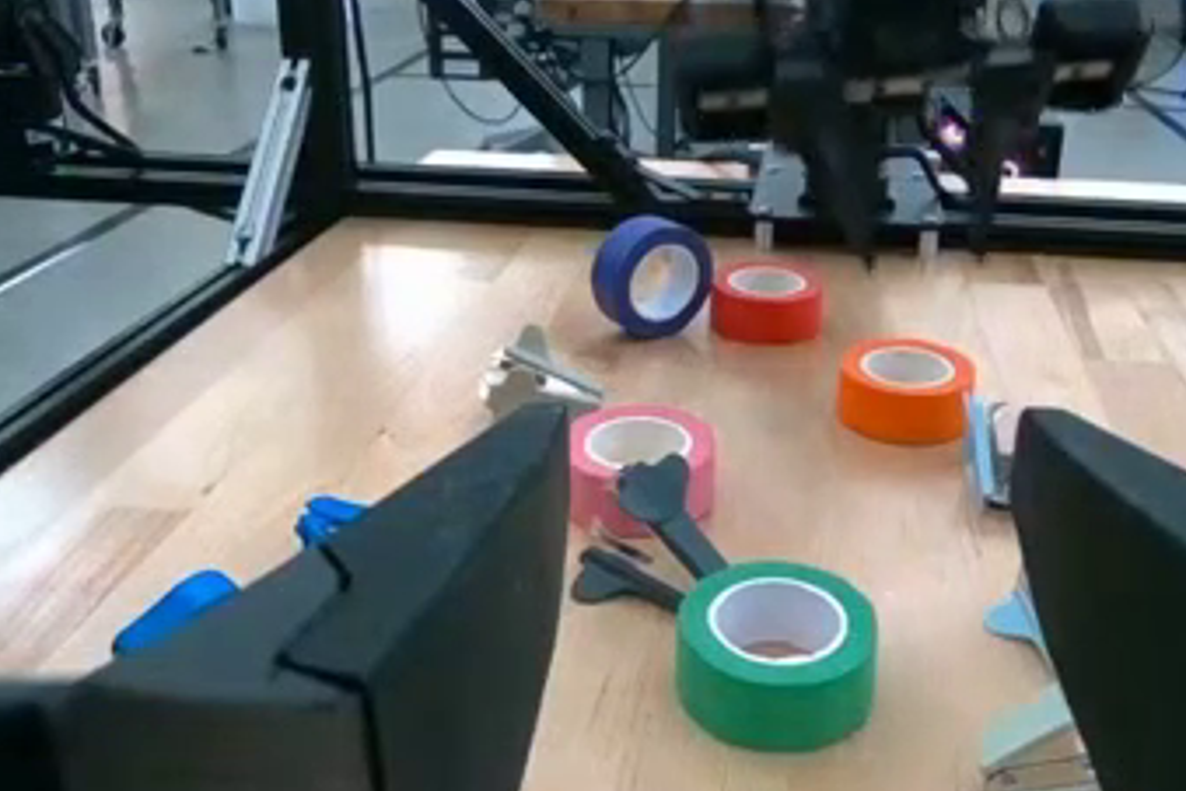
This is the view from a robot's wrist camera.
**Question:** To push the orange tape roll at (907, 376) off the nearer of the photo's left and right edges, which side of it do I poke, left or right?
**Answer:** Left.

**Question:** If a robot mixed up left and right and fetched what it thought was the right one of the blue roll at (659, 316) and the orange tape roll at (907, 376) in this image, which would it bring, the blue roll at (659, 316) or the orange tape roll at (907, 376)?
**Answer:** The blue roll.

